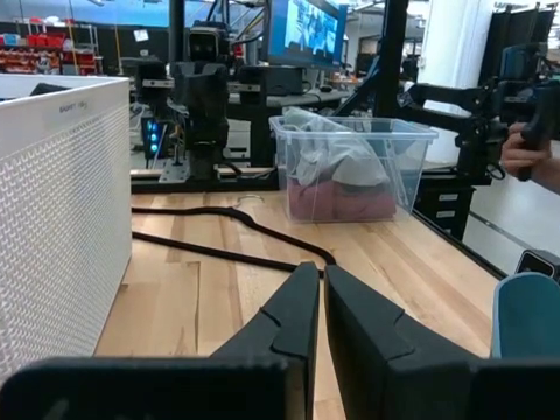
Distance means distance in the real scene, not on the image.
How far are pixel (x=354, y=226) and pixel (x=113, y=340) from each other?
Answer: 37.3 centimeters
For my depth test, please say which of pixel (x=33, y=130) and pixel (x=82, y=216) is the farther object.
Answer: pixel (x=82, y=216)
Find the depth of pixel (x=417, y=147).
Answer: 58.3 centimeters
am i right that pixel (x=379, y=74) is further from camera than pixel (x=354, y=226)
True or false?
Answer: true
